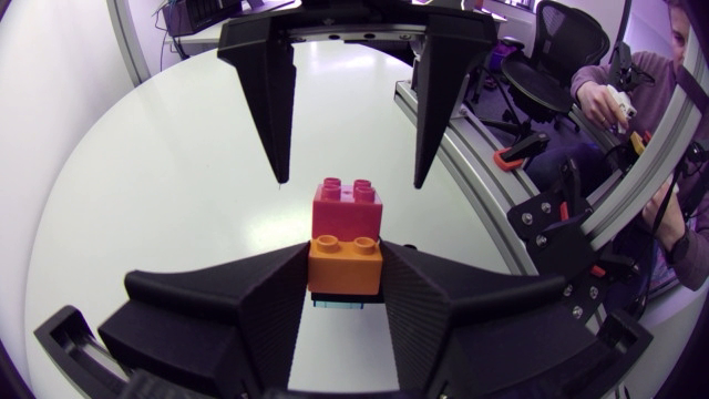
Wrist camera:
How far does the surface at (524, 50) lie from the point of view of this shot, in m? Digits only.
2.277

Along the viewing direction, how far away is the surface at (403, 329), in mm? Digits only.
66

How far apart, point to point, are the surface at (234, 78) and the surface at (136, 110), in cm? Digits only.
28.7

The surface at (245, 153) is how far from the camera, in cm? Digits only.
34.0

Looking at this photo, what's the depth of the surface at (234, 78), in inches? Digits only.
19.9

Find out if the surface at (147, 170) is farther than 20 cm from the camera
Yes

